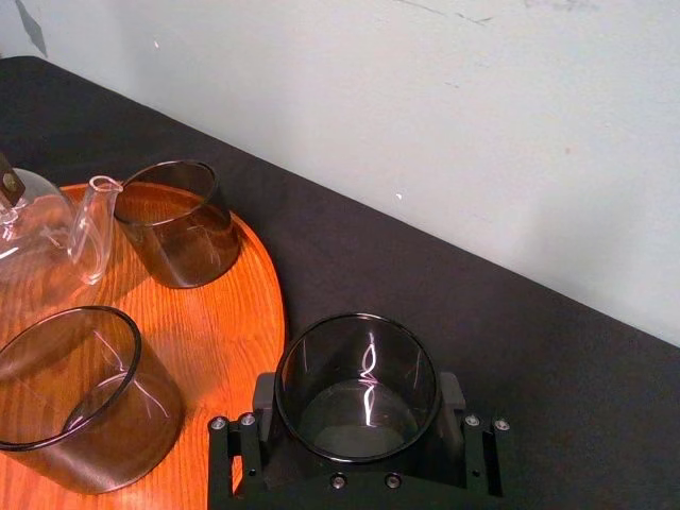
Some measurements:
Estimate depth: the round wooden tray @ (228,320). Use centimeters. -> 26 cm
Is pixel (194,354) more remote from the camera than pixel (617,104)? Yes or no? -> yes
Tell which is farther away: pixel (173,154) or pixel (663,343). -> pixel (173,154)
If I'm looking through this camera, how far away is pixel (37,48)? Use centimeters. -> 66 cm
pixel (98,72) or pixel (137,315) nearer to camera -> pixel (137,315)
